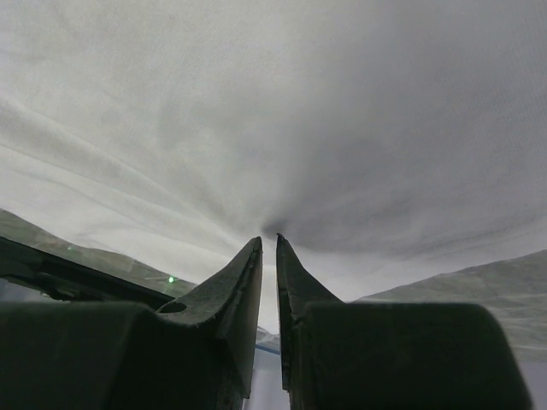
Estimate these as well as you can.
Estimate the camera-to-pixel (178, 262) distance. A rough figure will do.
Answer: 20cm.
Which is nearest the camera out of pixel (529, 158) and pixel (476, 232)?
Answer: It's pixel (529, 158).
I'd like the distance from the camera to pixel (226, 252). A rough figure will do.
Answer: Depth: 19cm.
